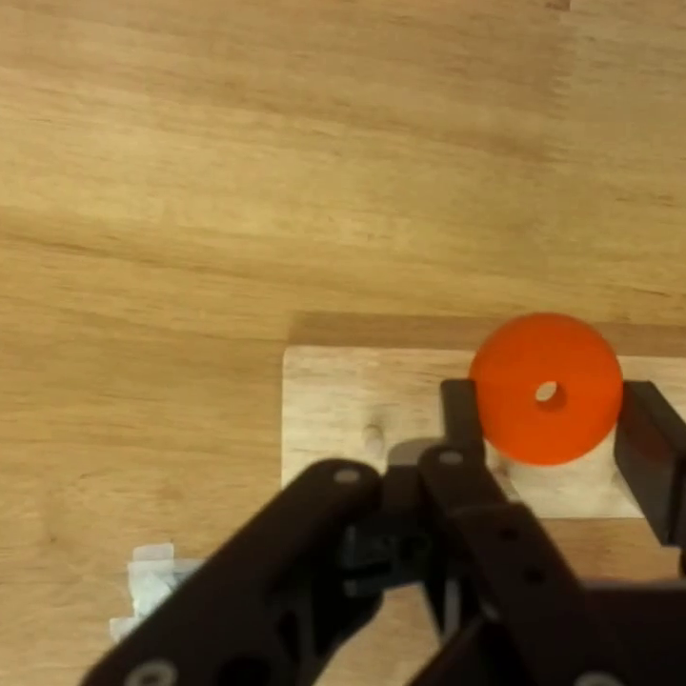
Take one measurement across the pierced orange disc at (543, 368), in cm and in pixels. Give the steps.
Real size ≈ 3.6 cm
Endpoints: (531, 314), (566, 461)
Size in the image = √((566 − 531)² + (461 − 314)²) = 151 px
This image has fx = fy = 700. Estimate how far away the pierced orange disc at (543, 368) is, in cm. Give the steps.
Distance = focal length × real size ÷ size in the image = 700 × 3.6 ÷ 151 = 16.7 cm
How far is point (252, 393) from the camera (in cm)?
21.7
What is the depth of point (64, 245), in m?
0.20
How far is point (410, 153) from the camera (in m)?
0.21
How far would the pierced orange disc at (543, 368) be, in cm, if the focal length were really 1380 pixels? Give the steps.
Distance = focal length × real size ÷ size in the image = 1380 × 3.6 ÷ 151 = 32.9 cm
